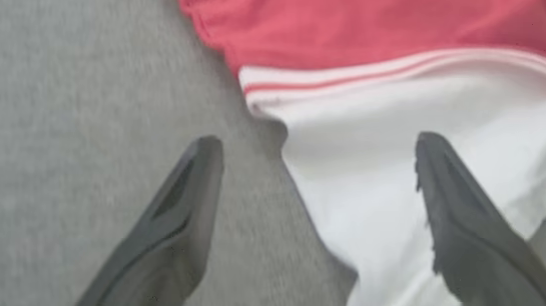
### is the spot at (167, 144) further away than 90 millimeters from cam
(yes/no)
yes

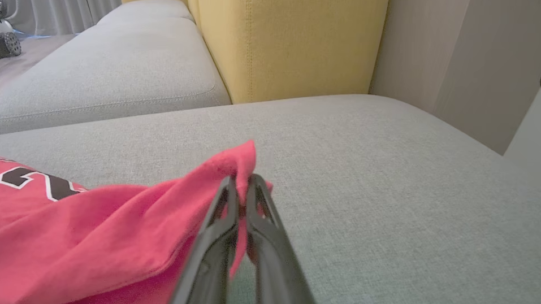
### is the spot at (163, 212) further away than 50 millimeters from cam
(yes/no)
yes

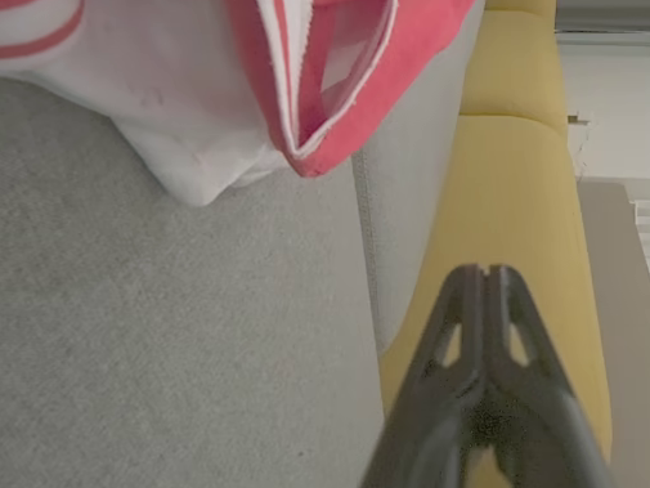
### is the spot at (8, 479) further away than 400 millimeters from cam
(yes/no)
no

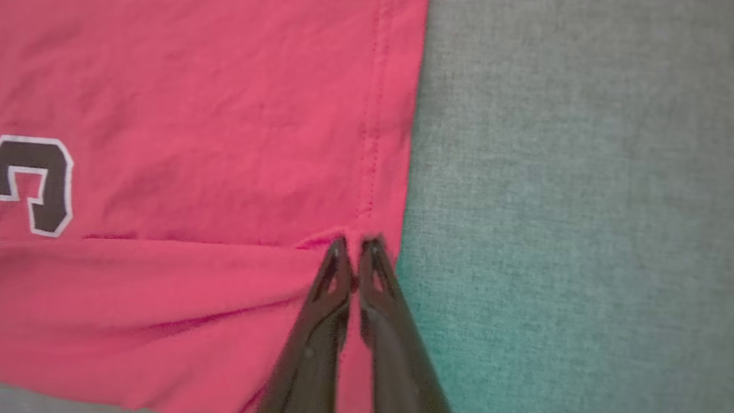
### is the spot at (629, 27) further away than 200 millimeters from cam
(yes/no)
no

